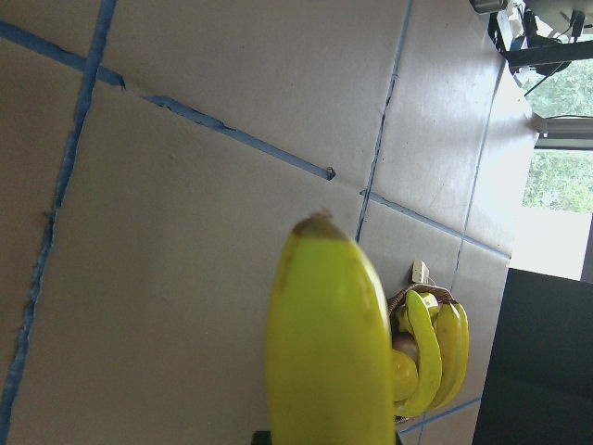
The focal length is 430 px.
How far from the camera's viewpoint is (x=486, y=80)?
0.889 meters

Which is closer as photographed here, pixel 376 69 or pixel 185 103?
pixel 185 103

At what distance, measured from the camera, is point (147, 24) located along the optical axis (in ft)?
1.106

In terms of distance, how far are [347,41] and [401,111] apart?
163 mm

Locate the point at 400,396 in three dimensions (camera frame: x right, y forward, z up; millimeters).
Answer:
(149, 618, -246)

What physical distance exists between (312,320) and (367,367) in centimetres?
1.8

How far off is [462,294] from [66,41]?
0.903 meters

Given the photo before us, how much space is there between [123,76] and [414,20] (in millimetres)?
474

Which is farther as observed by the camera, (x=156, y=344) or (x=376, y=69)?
(x=376, y=69)

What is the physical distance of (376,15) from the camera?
565mm

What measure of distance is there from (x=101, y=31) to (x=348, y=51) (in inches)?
12.18

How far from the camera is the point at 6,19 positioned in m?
0.268

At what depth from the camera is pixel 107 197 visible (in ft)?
1.092

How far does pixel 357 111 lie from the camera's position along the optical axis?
0.563 m

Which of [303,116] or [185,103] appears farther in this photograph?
[303,116]

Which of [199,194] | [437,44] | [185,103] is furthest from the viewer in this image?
[437,44]

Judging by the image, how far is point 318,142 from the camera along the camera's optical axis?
51.4cm

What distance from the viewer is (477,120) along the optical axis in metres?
0.886

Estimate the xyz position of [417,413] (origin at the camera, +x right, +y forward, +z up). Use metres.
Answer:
(0.178, 0.636, -0.279)

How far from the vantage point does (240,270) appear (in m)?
0.448

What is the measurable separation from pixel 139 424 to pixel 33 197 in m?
0.219

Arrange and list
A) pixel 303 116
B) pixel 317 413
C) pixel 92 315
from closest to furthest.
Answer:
1. pixel 317 413
2. pixel 92 315
3. pixel 303 116

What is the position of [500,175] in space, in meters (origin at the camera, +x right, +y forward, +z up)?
(0.495, 1.046, 0.120)
